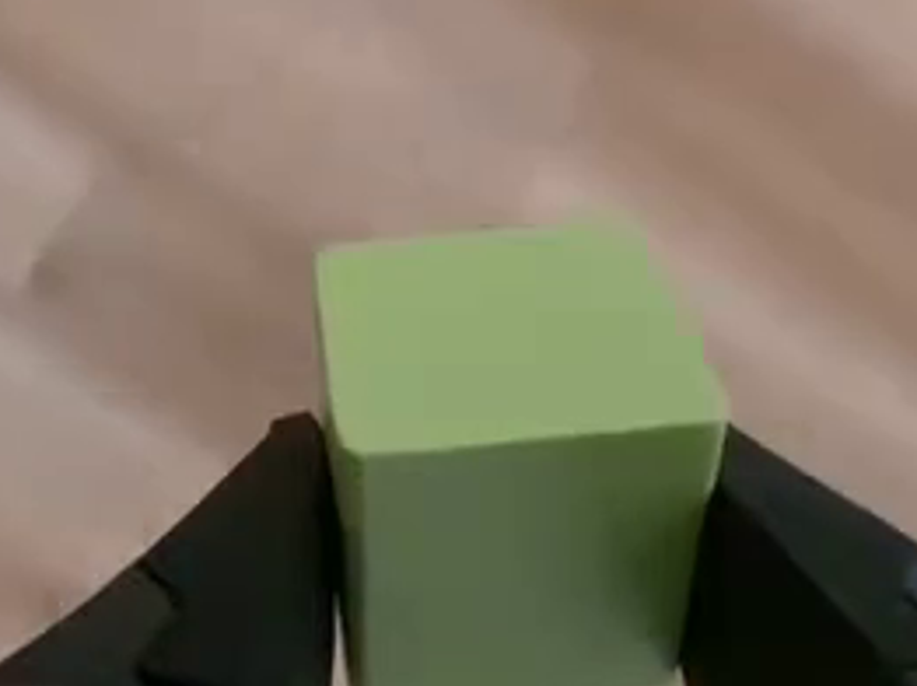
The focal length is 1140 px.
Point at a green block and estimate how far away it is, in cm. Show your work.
Pixel: (526, 400)
Endpoints: (337, 484), (717, 451)
Size in the image = sqrt((717 - 337)^2 + (484 - 451)^2) = 381 px
Actual size ≈ 2.8 cm
Distance from the camera = focal length * actual size / size in the image = 1140 * 2.8 / 381 = 8.4 cm
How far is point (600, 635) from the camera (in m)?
0.092
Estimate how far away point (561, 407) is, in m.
0.083
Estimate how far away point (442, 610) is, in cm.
8.9
